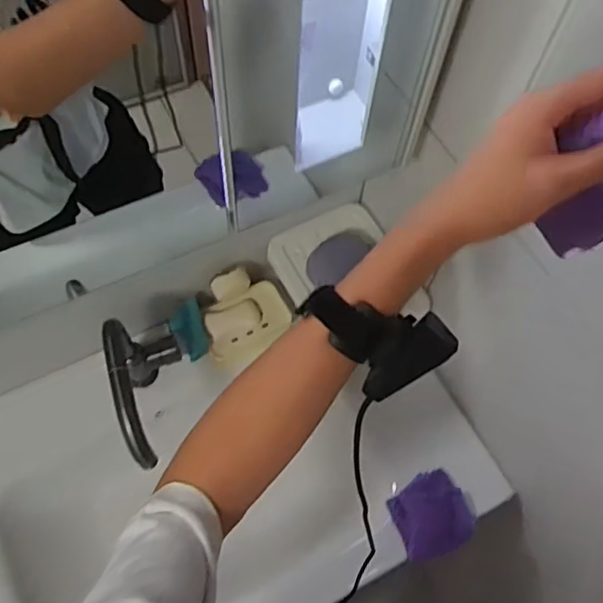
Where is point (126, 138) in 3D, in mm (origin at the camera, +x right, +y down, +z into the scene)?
(-308, -287, 1046)

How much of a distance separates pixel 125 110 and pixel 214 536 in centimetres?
83.5

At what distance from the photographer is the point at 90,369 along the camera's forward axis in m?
0.948

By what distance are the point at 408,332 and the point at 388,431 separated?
1.647 feet

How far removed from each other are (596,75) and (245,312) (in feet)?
2.063

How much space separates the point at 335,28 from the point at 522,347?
430 mm

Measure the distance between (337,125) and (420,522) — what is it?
0.509 meters

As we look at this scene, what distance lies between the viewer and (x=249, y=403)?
0.385m

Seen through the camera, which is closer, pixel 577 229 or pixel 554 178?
pixel 554 178

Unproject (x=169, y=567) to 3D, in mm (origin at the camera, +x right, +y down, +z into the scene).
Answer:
(-76, 153, 343)

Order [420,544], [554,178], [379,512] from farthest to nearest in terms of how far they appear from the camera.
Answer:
[379,512], [420,544], [554,178]

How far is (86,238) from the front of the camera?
1.073 meters

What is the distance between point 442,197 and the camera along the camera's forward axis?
33.8 cm

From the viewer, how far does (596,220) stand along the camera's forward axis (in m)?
0.354

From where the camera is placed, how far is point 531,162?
0.326m

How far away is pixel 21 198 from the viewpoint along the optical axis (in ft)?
2.955

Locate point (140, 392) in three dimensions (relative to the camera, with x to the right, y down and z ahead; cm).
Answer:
(-23.4, 13.2, 86.1)

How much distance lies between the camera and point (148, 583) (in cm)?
33.4

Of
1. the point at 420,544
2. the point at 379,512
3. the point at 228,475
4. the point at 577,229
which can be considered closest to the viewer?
the point at 577,229

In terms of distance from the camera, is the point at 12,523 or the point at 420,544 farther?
the point at 12,523

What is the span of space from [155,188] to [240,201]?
222mm

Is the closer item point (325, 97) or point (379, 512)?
point (325, 97)

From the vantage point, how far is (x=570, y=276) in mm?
655
